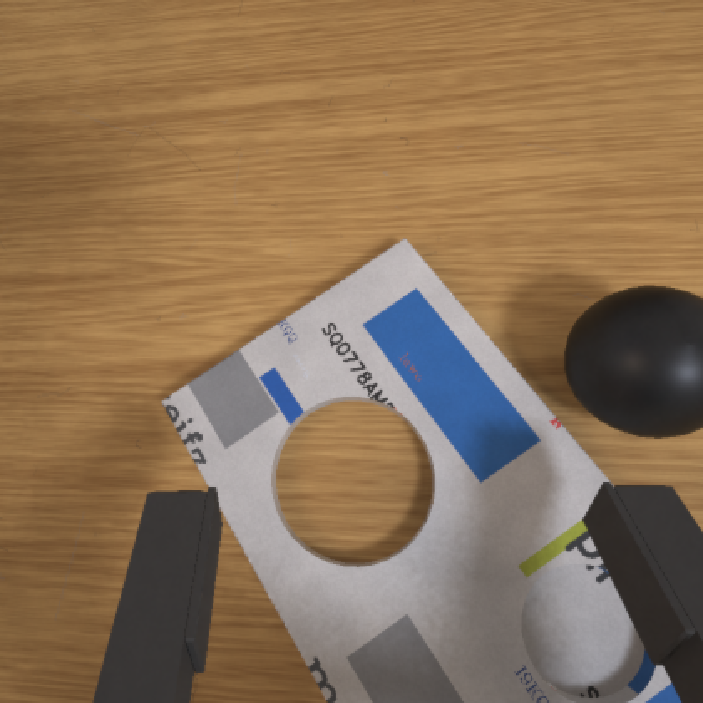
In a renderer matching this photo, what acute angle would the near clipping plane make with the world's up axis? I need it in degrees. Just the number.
75
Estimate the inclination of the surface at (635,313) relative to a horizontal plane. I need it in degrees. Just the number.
37
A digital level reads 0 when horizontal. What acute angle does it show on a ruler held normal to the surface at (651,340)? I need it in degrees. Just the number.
67
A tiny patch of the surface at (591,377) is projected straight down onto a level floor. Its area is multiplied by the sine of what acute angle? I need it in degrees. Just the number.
21
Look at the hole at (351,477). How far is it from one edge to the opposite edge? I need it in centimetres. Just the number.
5
